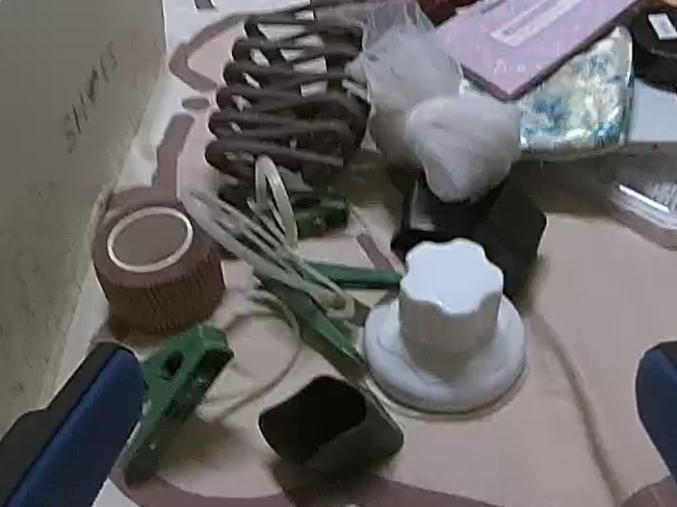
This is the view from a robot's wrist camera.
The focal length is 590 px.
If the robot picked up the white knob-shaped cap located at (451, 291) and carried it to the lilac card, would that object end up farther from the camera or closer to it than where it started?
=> Farther.
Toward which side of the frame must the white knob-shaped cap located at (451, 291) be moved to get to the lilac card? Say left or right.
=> Right.
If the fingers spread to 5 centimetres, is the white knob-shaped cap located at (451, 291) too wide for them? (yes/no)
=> No.
